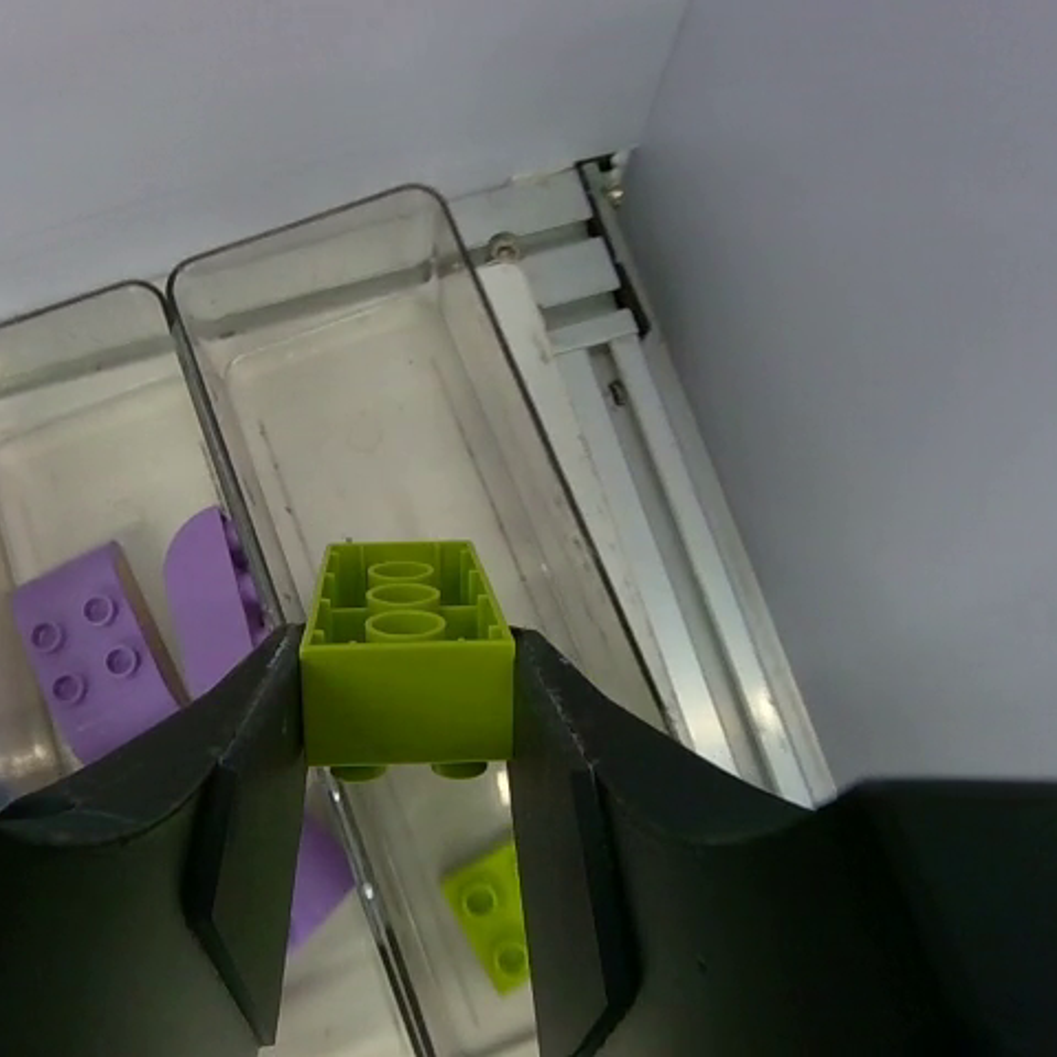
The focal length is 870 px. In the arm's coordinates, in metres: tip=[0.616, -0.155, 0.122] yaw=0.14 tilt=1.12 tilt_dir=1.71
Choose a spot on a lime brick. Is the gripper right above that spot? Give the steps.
Lime brick: at (406, 655)
Where the gripper would land: (406, 646)
Offset right in the image ≈ -0.001 m
Offset up in the image ≈ -0.004 m
Image right, in the arm's axes = (cos(yaw), sin(yaw)) = (cos(0.14), sin(0.14)) = (0.990, 0.140)
Image up, in the arm's axes = (-sin(yaw), cos(yaw)) = (-0.140, 0.990)
Move = offset right * image right + offset up * image up = -0.001 * (0.990, 0.140) + (-0.004) * (-0.140, 0.990) = (0.000, -0.004) m
Target = tip + move = (0.616, -0.155) + (0.000, -0.004) = (0.616, -0.159) m
Distance to move = sqrt(0.000^2 + (-0.004)^2) = 0.004 m
Lined up (within 0.02 m)? 0.004 < 0.02, so yes
